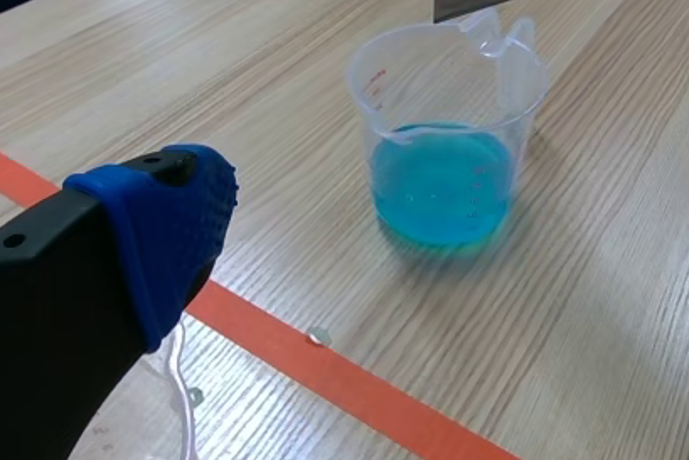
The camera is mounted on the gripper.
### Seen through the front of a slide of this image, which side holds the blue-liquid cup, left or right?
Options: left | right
right

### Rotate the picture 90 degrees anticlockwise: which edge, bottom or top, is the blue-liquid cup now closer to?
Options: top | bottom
top

